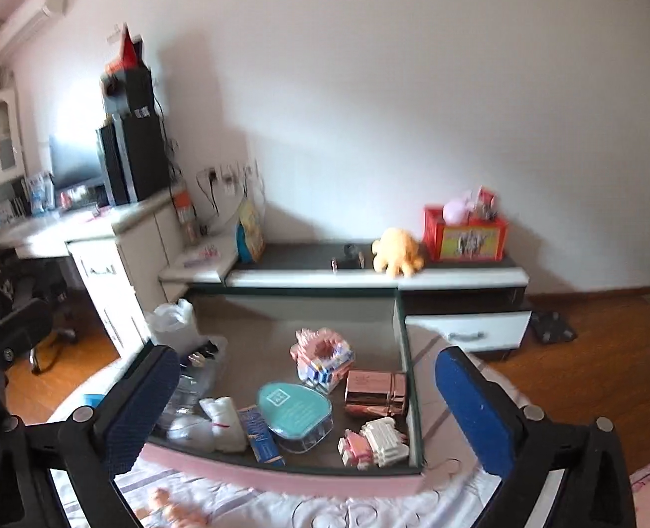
**Question:** Depth estimate for the spot at (360,254), please.
**Answer:** Roughly 118.4 centimeters.

**Question:** how far behind the spot at (267,414), depth-wise, is the spot at (255,4)?
**Answer:** Estimated 69.9 centimeters.

**Question:** How far is the spot at (360,254) located from the spot at (267,414)?
**Answer:** Approximately 97.9 centimeters.

**Question:** Please verify whether the lens is less than 90 centimeters from the spot at (338,115). (yes/no)
**Answer:** no

